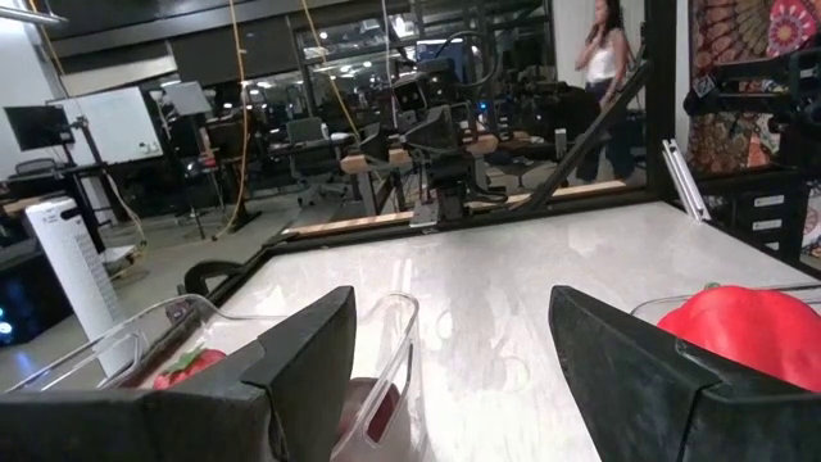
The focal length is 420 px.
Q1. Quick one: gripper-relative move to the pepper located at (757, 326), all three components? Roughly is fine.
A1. 14 cm right, then 5 cm down, then 6 cm forward

